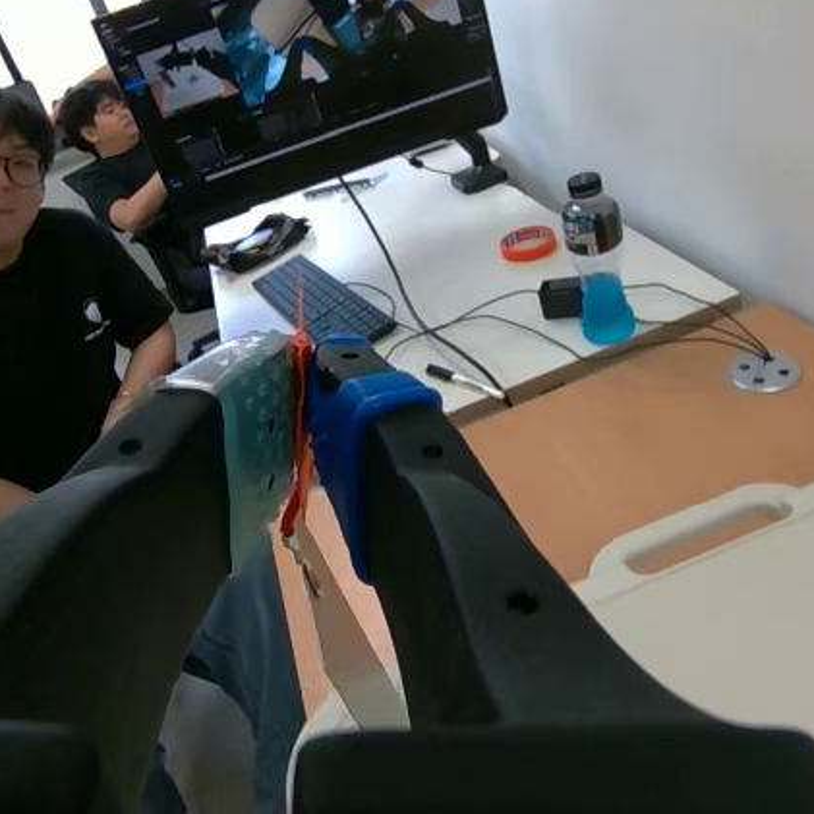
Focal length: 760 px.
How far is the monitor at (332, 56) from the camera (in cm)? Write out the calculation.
Actual size ≈ 59.3 cm
Edge pixels: (139, 125), (482, 4)
Size in the image = √((482 - 139)² + (125 - 4)²) = 364 px
Distance = focal length × actual size / size in the image = 760 × 59.3 / 364 = 123.8 cm
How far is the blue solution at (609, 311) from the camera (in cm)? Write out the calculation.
Actual size ≈ 9.5 cm
Edge pixels: (609, 273), (609, 345)
Size in the image = 345 - 273 = 72 px
Distance = focal length × actual size / size in the image = 760 × 9.5 / 72 = 100.3 cm
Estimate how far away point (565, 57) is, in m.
1.262
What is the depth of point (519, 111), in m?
1.524
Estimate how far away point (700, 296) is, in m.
1.002
